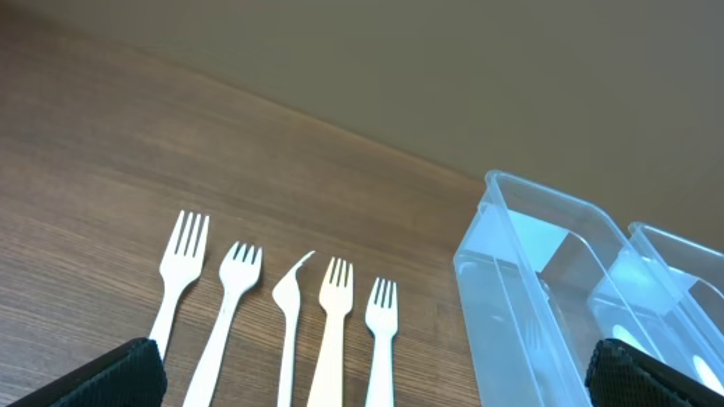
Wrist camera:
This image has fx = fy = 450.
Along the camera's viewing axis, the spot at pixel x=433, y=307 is 38.6cm out.
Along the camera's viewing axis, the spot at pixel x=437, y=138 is 61.9cm out.
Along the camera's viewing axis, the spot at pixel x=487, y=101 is 58.3cm out.
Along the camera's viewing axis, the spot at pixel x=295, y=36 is 57.3cm out.
